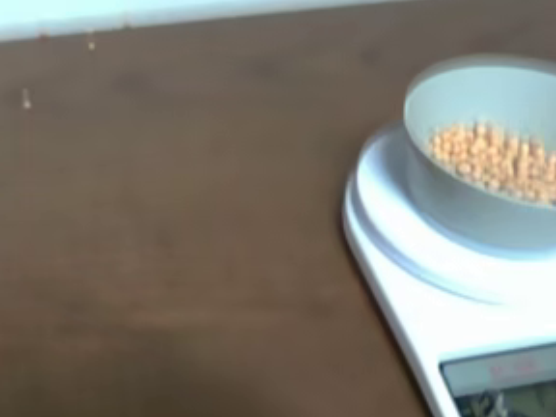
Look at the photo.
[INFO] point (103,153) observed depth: 41.9 centimetres
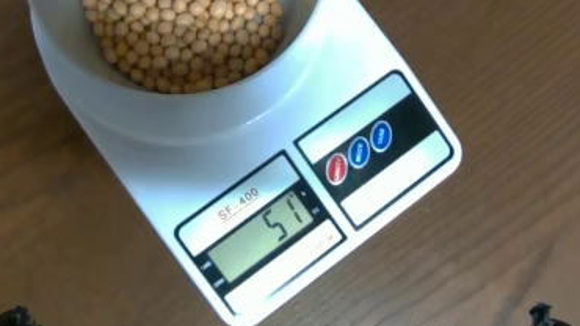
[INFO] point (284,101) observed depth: 25.0 centimetres
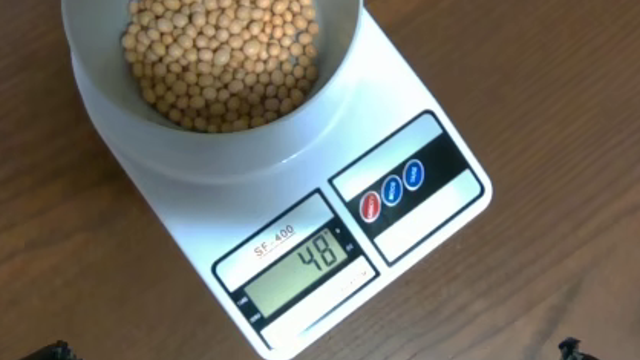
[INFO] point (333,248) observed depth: 25.1 centimetres
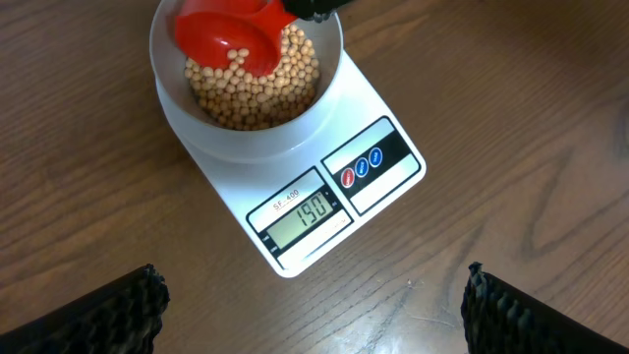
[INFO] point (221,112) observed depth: 22.7 centimetres
